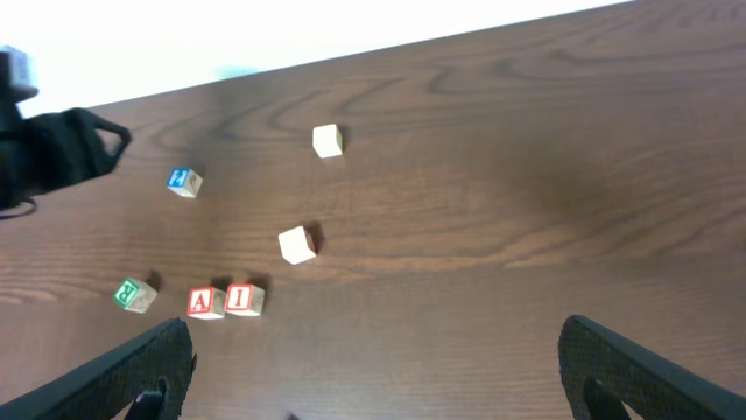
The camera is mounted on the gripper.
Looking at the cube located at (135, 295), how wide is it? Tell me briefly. Around 1.6 inches across.
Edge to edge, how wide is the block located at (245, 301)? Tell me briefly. Approximately 1.6 inches.
